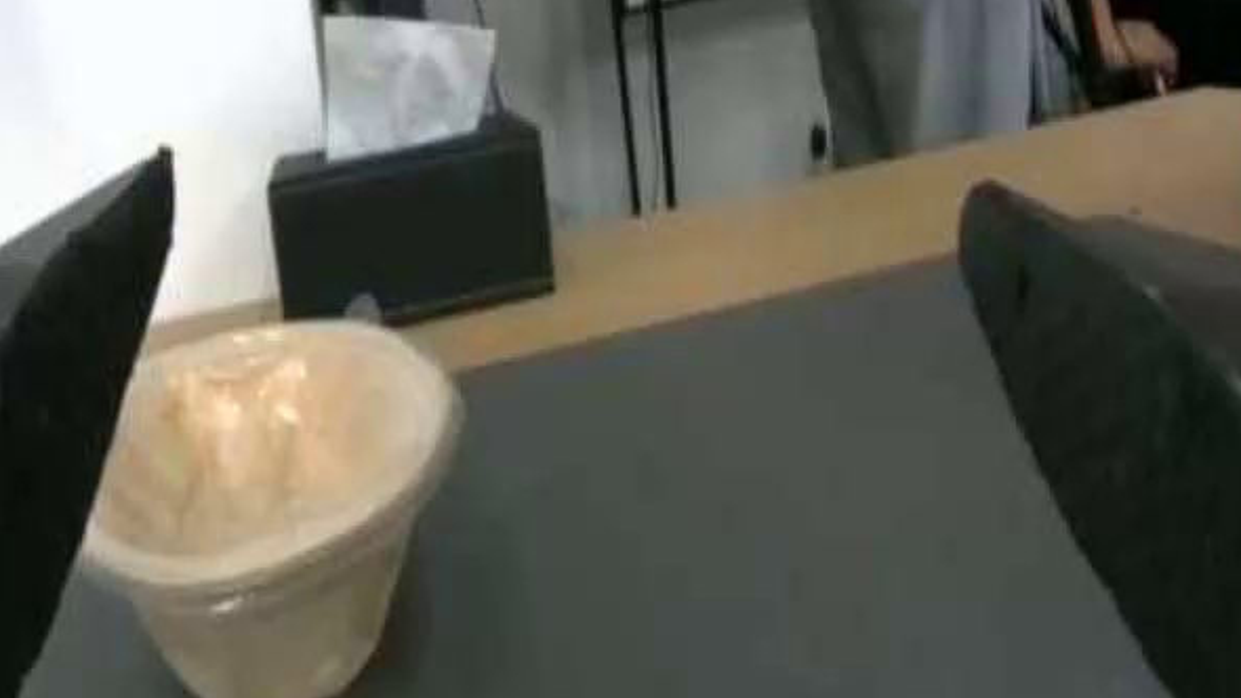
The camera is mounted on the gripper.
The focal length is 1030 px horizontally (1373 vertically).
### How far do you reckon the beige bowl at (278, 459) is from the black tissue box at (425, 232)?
286 mm

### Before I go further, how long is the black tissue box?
196 mm

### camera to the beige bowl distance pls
466 mm

